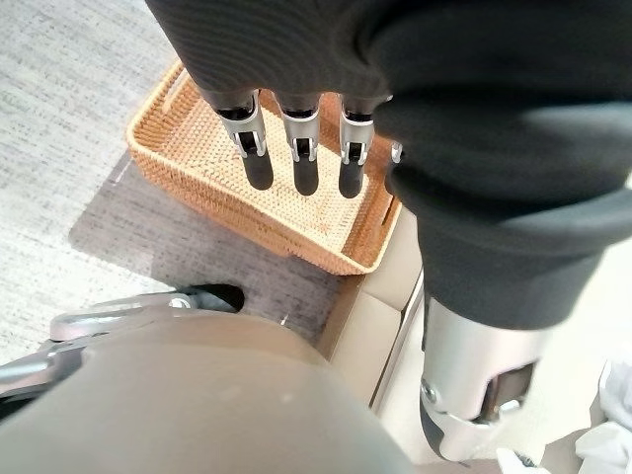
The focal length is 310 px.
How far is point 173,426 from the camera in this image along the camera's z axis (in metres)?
0.117

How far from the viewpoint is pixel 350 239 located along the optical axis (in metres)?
0.559

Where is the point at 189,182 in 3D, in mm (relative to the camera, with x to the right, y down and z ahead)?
(-179, -97, 414)

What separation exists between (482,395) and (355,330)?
0.388m

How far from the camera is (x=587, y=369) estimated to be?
1.077 feet

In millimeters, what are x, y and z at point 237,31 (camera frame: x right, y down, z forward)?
(-18, -48, 67)

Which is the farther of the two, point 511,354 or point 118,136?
point 118,136

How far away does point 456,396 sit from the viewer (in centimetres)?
7.7

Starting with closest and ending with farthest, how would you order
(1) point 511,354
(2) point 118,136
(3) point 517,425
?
(1) point 511,354, (3) point 517,425, (2) point 118,136

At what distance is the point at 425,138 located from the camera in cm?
5.2

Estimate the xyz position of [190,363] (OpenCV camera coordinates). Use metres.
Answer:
(-0.053, 0.044, 0.123)

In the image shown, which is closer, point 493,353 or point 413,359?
point 493,353

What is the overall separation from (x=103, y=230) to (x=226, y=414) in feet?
1.823

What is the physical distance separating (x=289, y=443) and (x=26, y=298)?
59.5 cm

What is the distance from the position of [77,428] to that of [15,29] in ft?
2.542

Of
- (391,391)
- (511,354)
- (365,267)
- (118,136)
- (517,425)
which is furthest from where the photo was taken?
(118,136)

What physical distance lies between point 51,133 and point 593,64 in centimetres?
73.1

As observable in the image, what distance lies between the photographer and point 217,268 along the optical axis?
0.600m

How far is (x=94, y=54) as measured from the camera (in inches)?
22.51

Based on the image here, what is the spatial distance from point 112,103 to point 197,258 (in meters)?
0.325

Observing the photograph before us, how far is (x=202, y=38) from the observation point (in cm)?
7.2

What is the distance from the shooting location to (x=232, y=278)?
0.607 meters

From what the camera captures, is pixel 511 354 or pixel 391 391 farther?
pixel 391 391
